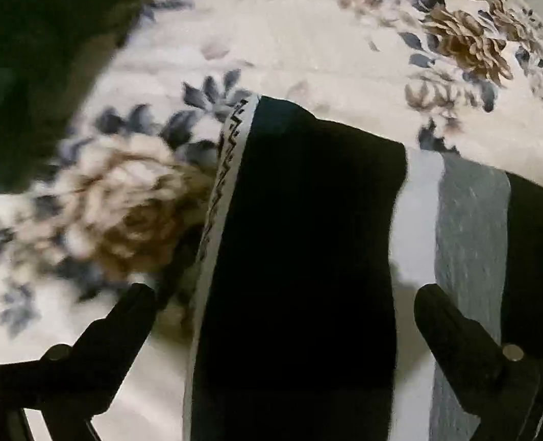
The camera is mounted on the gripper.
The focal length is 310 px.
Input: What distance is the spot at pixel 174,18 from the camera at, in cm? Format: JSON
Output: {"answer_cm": 22.2}
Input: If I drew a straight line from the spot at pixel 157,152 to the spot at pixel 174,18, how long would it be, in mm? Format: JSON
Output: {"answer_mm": 138}
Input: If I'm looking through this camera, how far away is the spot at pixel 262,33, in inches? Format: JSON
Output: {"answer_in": 8.9}
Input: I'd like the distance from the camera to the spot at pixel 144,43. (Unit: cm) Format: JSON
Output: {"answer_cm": 20.9}
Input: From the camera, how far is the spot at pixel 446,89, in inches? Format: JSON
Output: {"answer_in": 9.6}
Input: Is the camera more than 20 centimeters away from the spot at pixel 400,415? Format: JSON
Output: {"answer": false}
